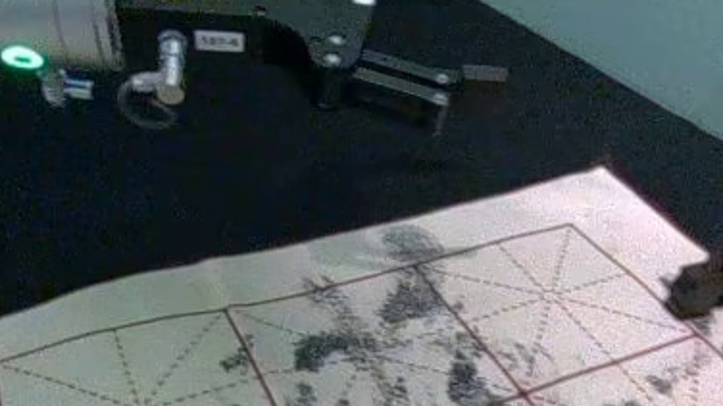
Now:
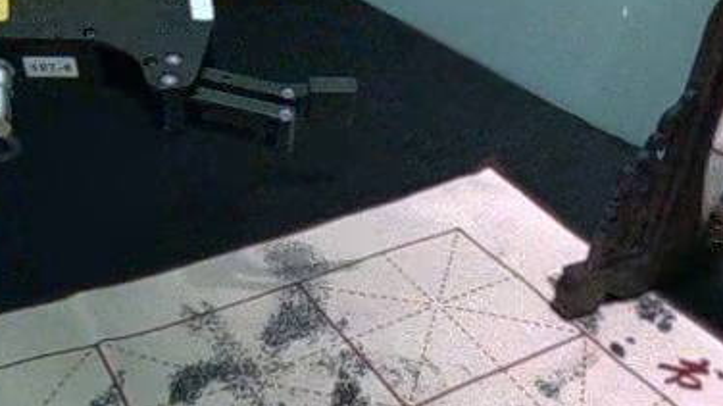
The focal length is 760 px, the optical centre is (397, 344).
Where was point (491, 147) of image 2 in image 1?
[602, 147]
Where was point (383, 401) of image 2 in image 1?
[499, 383]
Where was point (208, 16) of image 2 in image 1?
[368, 0]
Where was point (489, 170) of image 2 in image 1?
[601, 169]
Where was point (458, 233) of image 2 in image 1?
[570, 228]
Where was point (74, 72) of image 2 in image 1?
[239, 47]
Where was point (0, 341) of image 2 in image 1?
[137, 299]
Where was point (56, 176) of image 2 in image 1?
[184, 148]
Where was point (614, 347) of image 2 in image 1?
out of view
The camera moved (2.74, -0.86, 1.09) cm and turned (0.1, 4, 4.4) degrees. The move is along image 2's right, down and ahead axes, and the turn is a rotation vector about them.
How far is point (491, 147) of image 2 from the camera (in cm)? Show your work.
Same point in image 1: (602, 147)
Lens distortion: small
Without the rotation = (602, 147) rotated by (-0.1, -4, -4.4) degrees = (531, 139)
Disparity in x = 531 - 491 = 40 px
Pixels from centre = 531 - 397 = 134 px
Depth = (focal length × move right - pixels from centre × move ahead) / disparity = (760 × 2.74 - 134 × 1.09) / 40 = (2082.4 - 146.06) / 40 = 1936.34 / 40 = 48.4 cm
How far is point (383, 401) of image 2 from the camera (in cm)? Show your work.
Same point in image 1: (499, 383)
Lens distortion: small
Without the rotation = (499, 383) rotated by (-0.1, -4, -4.4) degrees = (448, 378)
Disparity in x = 448 - 383 = 65 px
Pixels from centre = 448 - 397 = 51 px
Depth = (focal length × move right - pixels from centre × move ahead) / disparity = (760 × 2.74 - 51 × 1.09) / 65 = (2082.4 - 55.59) / 65 = 2026.81 / 65 = 31.2 cm
